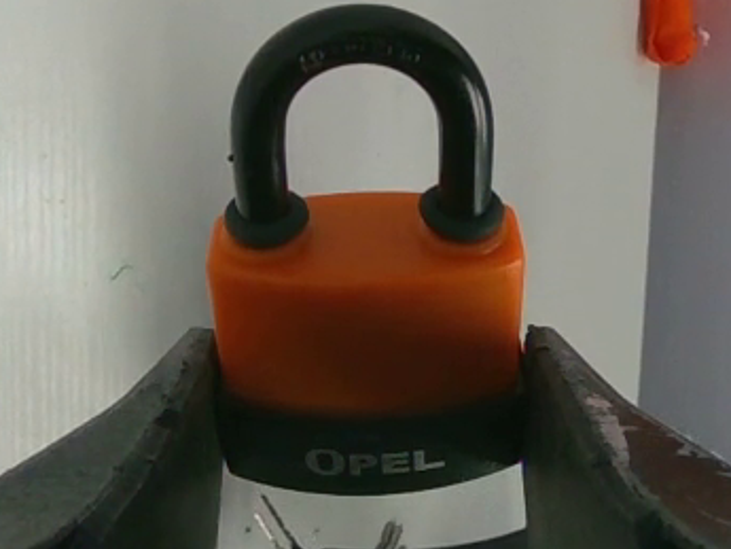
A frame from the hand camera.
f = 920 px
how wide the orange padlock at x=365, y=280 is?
41 mm.
